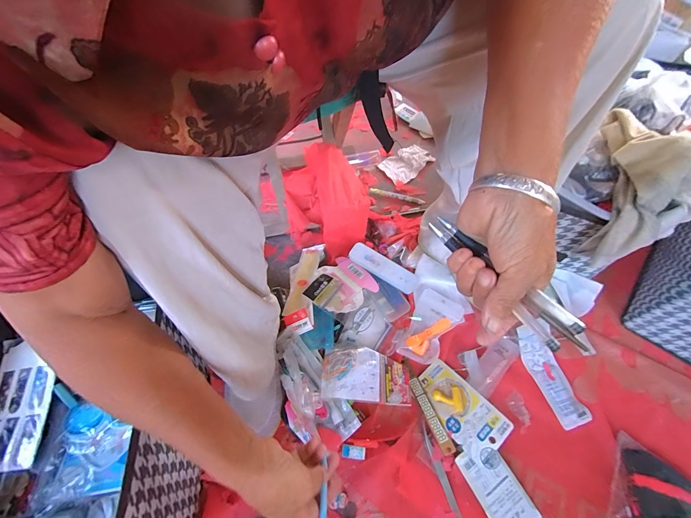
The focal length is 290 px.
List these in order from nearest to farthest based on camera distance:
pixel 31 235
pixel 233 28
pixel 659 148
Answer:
pixel 233 28
pixel 31 235
pixel 659 148

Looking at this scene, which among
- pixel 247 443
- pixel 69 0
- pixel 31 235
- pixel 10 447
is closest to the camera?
pixel 69 0

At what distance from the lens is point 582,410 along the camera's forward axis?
459 millimetres

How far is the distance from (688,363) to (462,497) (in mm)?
451

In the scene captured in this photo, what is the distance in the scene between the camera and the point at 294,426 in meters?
0.43

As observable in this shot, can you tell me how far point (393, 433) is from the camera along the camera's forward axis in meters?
0.45

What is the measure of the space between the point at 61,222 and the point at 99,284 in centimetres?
7.2

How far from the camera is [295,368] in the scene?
482 mm

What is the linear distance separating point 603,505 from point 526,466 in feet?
0.31

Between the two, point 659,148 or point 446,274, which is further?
point 446,274

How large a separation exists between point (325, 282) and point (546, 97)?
0.42m

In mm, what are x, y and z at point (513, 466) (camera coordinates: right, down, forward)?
(248, 306, 430)

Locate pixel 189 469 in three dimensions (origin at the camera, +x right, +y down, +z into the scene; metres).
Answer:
(-0.206, 0.278, 0.385)

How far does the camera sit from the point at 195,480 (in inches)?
15.70

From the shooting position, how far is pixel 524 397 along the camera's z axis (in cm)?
47.3

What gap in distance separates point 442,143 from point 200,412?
0.39 meters

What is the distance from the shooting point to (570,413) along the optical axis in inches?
17.85

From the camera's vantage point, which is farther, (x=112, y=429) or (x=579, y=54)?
(x=112, y=429)

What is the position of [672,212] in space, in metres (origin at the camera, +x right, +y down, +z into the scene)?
(0.427, -0.061, 0.380)

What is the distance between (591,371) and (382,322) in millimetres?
353

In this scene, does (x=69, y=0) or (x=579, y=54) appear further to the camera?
(x=579, y=54)

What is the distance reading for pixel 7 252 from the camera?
153 millimetres

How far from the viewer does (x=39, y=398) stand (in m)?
0.43
